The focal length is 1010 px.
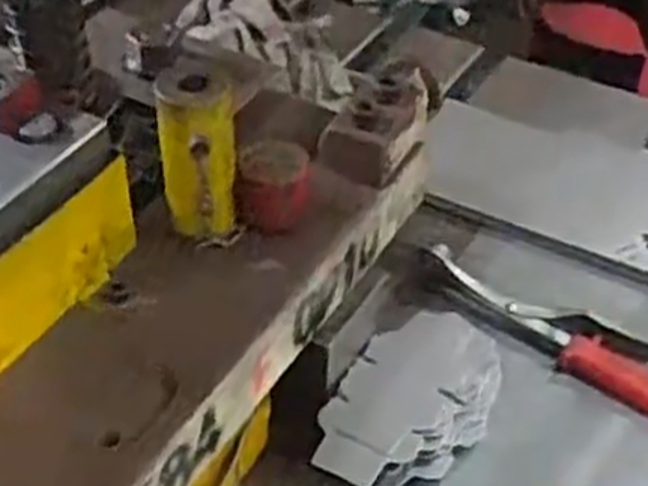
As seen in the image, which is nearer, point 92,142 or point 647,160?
point 92,142

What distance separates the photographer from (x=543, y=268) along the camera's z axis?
75.5cm

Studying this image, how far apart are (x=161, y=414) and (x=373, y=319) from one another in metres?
0.192

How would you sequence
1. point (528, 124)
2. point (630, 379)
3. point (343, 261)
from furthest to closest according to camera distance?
point (528, 124), point (630, 379), point (343, 261)

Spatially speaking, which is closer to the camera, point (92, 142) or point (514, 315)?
point (92, 142)

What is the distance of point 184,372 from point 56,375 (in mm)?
64

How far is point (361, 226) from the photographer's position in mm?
615

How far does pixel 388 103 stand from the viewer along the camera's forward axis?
0.626m

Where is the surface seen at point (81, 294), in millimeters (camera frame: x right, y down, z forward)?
(-131, 28, 543)

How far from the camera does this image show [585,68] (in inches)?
51.87

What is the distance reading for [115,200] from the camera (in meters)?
0.541

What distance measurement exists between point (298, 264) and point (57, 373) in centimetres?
14.6

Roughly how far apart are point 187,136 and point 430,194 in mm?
297

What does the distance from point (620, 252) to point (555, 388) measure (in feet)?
0.515

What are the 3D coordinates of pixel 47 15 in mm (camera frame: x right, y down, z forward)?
(-150, -123, 544)

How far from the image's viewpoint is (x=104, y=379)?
505 mm

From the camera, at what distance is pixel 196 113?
1.730 ft

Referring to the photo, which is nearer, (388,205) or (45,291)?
(45,291)

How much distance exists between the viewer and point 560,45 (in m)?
1.334

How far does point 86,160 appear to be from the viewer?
511 mm

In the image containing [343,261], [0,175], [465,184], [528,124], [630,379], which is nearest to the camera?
[0,175]

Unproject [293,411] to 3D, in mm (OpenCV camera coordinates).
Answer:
(-19, 108, 650)

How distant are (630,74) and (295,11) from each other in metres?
0.508
